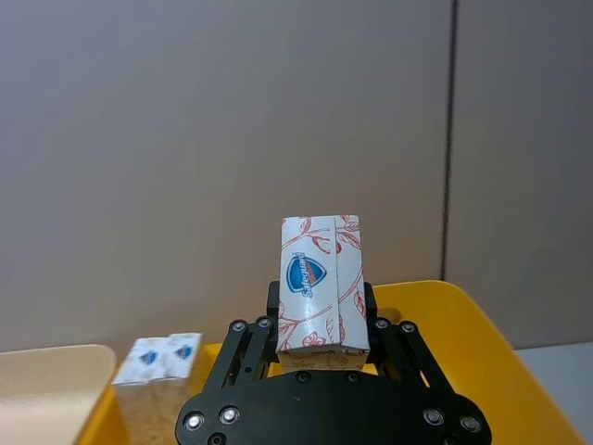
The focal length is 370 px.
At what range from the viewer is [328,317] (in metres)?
0.140

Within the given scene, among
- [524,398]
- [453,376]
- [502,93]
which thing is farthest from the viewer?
[453,376]

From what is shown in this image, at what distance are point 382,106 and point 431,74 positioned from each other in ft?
0.157

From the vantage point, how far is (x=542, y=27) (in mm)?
296

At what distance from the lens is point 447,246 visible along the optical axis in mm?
386

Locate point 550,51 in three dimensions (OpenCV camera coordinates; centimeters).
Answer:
(21.4, -14.5, 30.5)

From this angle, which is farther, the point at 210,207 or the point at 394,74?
the point at 210,207

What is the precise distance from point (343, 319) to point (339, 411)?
3.6 cm

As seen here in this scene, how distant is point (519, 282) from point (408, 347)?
339 millimetres

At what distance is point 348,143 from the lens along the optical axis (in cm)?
33.6

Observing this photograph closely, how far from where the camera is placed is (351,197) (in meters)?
0.360

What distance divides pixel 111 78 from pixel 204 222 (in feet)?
0.498

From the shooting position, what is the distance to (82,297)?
40.3 centimetres

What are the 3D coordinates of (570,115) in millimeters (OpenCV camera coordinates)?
(248, -98, 328)

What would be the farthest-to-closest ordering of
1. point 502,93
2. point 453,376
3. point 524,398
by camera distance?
point 453,376, point 502,93, point 524,398

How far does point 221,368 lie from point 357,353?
51 mm

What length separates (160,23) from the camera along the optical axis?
291 mm

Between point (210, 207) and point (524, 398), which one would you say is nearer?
point (524, 398)

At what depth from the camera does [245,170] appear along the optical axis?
1.134 ft

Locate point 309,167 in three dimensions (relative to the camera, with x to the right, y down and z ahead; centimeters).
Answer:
(1.0, -5.2, 34.6)

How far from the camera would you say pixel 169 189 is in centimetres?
35.3

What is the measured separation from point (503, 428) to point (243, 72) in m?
0.384

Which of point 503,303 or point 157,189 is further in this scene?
point 503,303
